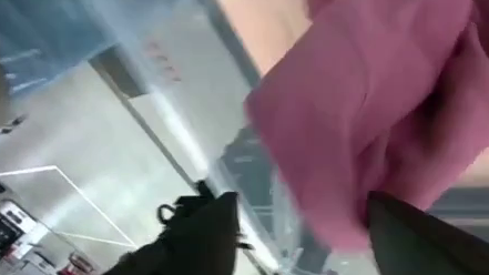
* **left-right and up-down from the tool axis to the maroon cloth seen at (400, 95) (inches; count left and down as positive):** [-1.5, -1.0]
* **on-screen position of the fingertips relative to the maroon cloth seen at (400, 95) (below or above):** below
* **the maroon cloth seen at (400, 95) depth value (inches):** 5.5
